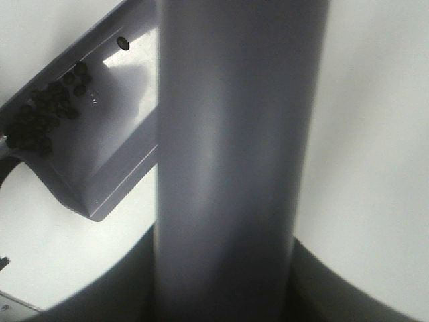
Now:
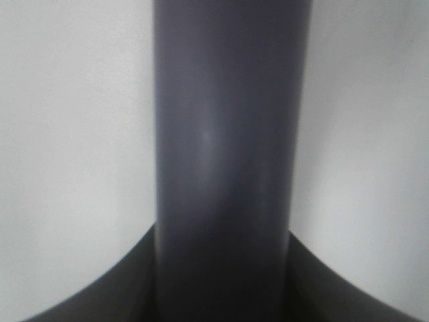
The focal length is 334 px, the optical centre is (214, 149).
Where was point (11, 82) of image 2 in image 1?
[374, 92]
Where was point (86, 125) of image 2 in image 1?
[404, 135]
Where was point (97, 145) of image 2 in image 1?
[403, 150]
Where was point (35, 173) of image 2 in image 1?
[348, 155]
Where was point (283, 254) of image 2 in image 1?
on the gripper
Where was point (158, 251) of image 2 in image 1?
on the gripper
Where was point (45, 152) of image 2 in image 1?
[364, 143]
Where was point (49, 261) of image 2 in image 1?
[312, 223]
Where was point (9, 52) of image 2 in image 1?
[385, 75]
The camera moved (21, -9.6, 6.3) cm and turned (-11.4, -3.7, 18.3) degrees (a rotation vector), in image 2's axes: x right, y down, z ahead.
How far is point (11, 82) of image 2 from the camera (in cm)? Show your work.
In image 1: (374, 92)
Lens distortion: small
Corrected for the turn = (374, 92) rotated by (11.4, 3.7, -18.3) degrees = (374, -40)
Parallax in x = 374 − 11 = 363 px
Pixels from centre = 374 − 214 = 160 px
Depth = (focal length × move right − pixels from centre × move ahead) / parallax = (334 × 21 − 160 × 6.3) / 363 = (7014 − 1008) / 363 = 6006 / 363 = 16.5 cm
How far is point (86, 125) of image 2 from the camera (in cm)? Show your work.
In image 1: (404, 135)
Lens distortion: small
Corrected for the turn = (404, 135) rotated by (11.4, 3.7, -18.3) degrees = (417, -3)
Parallax in x = 417 − 86 = 331 px
Pixels from centre = 417 − 214 = 203 px
Depth = (focal length × move right − pixels from centre × move ahead) / parallax = (334 × 21 − 203 × 6.3) / 331 = (7014 − 1278.9) / 331 = 5735.1 / 331 = 17.3 cm
